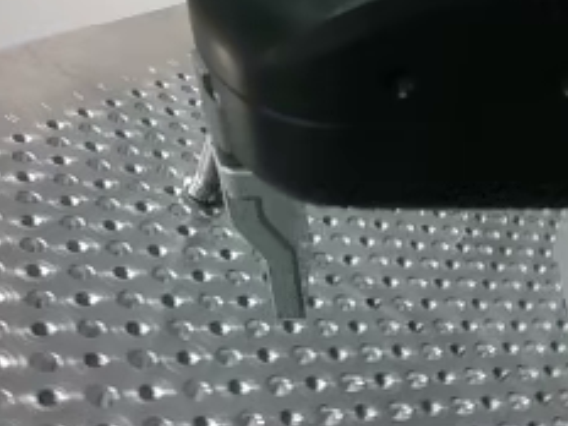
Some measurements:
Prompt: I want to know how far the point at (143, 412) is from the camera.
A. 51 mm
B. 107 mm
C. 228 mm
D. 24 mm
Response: C

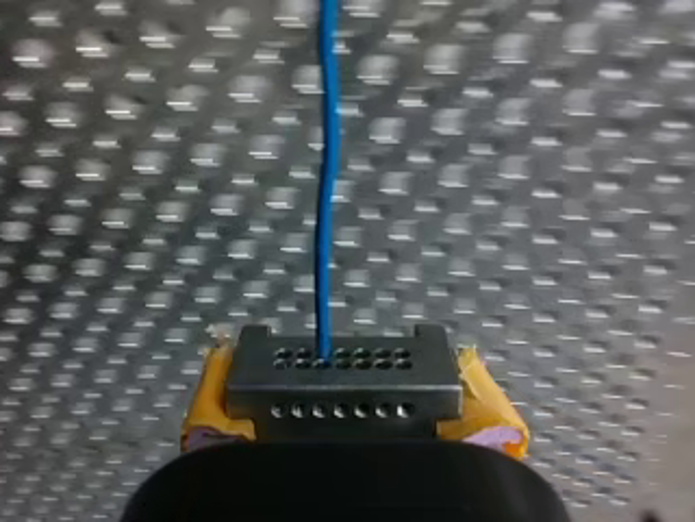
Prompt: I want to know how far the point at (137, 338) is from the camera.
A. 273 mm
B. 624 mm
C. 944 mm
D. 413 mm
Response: A

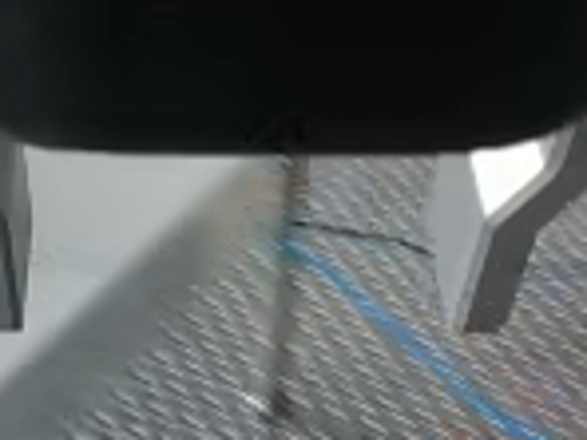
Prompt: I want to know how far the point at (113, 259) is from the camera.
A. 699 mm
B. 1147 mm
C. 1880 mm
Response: C

